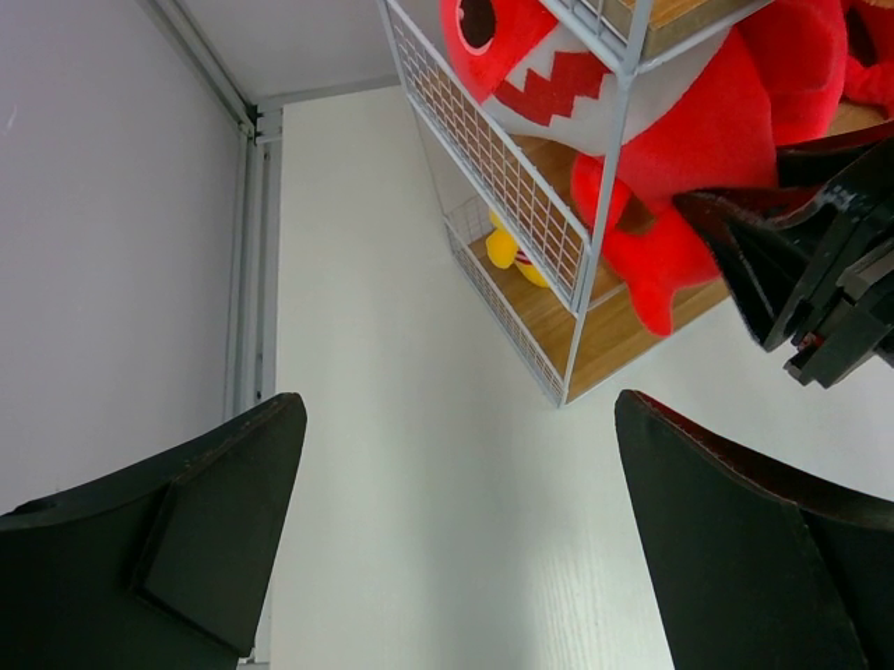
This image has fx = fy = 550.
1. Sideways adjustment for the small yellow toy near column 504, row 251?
Right by 4.1 cm
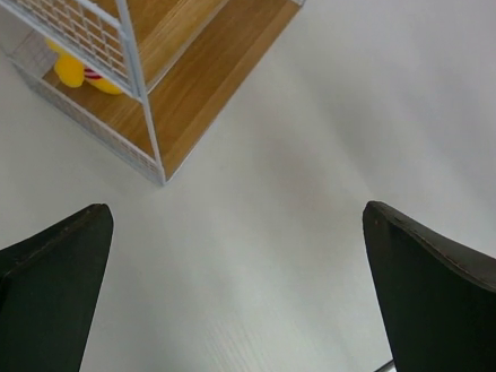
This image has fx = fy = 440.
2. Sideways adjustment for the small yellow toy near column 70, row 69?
Left by 16.4 cm
